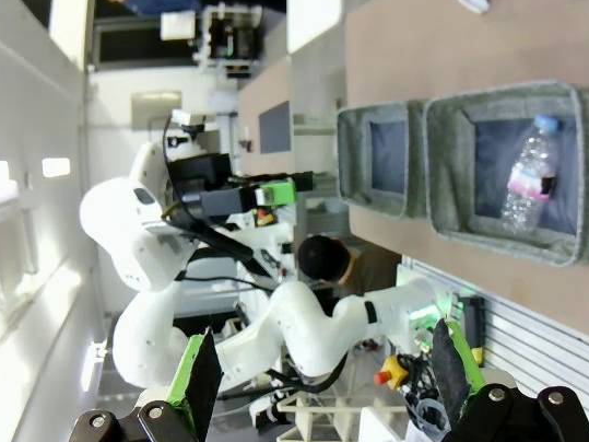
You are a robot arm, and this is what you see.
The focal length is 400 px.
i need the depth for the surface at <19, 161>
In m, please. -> 2.852 m
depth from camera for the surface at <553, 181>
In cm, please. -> 46.6 cm
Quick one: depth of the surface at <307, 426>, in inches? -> 86.0 in
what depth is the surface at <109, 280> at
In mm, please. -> 5720 mm
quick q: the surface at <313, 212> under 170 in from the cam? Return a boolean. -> true
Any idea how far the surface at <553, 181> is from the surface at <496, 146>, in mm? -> 122 mm
